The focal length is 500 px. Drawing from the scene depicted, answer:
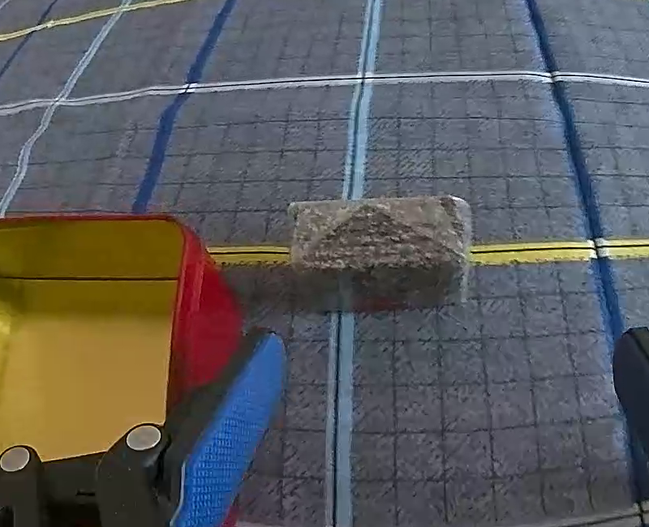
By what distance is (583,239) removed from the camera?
0.611ft

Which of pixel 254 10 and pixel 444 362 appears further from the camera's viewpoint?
pixel 254 10

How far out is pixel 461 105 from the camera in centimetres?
23.3

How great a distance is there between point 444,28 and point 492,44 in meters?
0.03

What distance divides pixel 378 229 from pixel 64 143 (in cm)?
21.4

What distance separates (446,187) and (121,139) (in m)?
0.18

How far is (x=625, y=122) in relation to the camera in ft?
0.69

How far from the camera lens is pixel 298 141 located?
0.775ft

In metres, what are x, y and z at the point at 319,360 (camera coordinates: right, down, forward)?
(-0.003, 0.035, 0.182)

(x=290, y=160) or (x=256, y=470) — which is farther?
(x=290, y=160)

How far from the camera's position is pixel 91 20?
1.123 ft

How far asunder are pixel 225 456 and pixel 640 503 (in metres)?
0.14

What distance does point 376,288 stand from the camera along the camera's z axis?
0.559ft

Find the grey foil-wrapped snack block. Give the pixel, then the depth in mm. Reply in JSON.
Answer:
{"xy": [380, 252], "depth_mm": 160}

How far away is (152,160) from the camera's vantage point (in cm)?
24.7

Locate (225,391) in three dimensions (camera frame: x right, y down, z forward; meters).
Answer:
(-0.020, 0.025, 0.095)

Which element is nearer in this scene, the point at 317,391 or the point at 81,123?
the point at 317,391

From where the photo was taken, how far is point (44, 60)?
0.33 m
